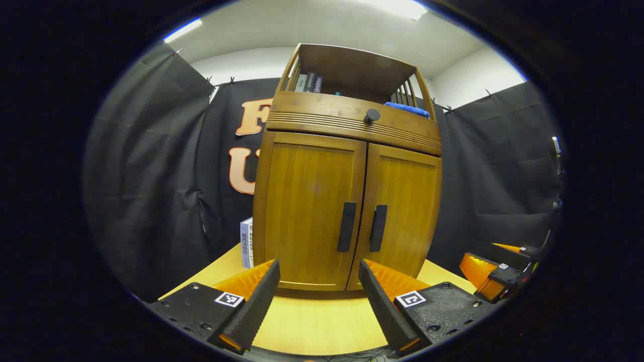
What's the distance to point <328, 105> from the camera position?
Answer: Maybe 17 inches.
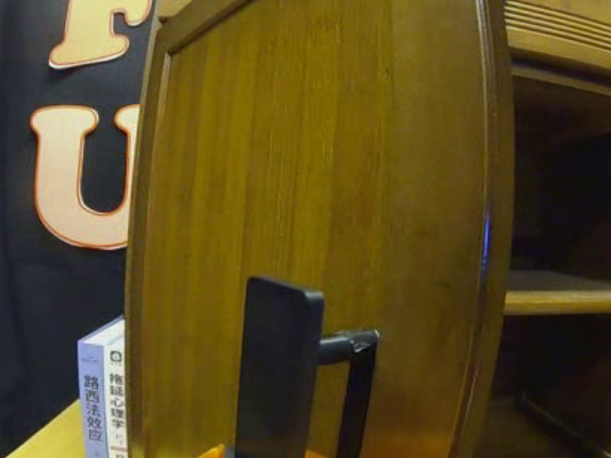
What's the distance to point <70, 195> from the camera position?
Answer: Maybe 34 inches.
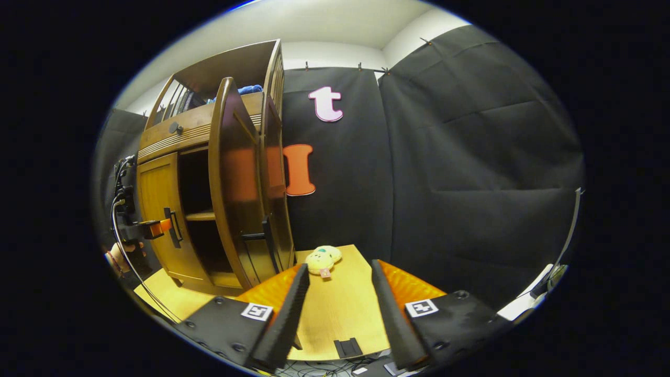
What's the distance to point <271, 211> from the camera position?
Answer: Maybe 17 inches.
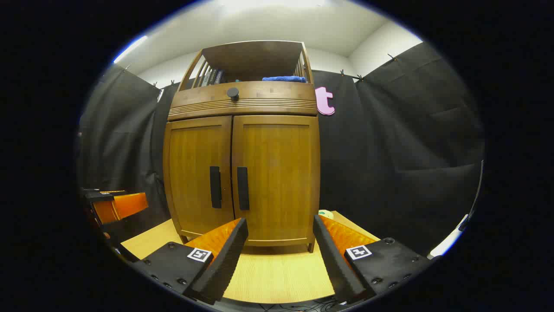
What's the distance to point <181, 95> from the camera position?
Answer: Maybe 16 inches.
